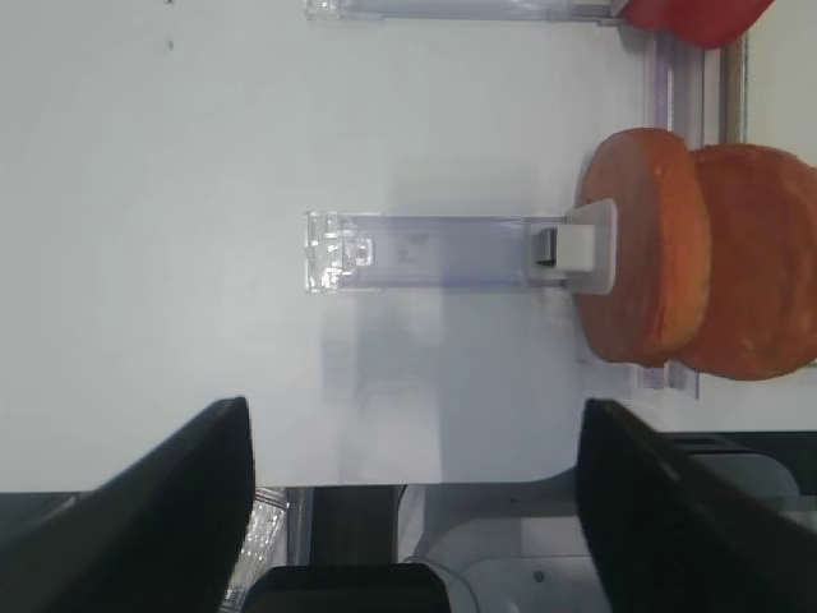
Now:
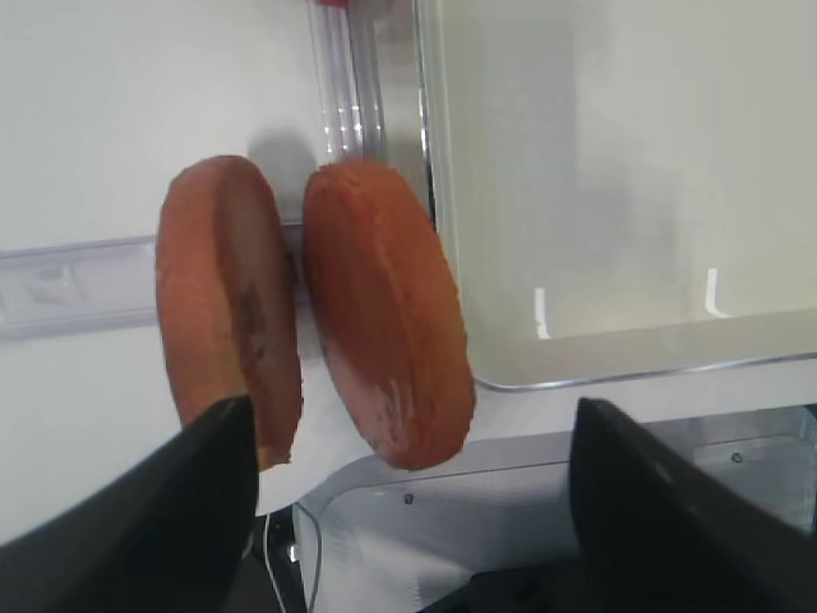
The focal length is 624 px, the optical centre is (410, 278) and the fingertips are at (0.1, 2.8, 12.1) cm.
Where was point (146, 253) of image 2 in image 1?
[506, 229]
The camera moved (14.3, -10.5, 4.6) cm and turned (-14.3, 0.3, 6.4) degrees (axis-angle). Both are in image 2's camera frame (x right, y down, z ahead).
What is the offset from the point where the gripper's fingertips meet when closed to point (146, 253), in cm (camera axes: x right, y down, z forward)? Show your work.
Match in image 1: (506, 229)
Lens distortion: small
Corrected for the turn = (506, 229) rotated by (14.3, -0.3, -6.4) degrees = (492, 55)
Shift in x = 492 − 146 = 346 px
Pixels from centre = 492 − 410 = 82 px
Depth = (focal length × move right − pixels from centre × move ahead) / shift = (624 × 14.3 − 82 × 4.6) / 346 = (8923.2 − 377.2) / 346 = 8546 / 346 = 24.7 cm
Right of the camera = (x − centre x) × depth / focal length = (146 − 410) × 24.7 / 624 = -10.5 cm
Down from the camera = (y − centre y) × depth / focal length = (253 − 278) × 24.7 / 624 = -1.0 cm
Offset = (right, down, depth) − fingertips = (-10.5, -1.0, 24.7) − (0.1, 2.8, 12.1) = (-10.6, -3.8, 12.6) cm
Would closing now pinch that exact spot? no
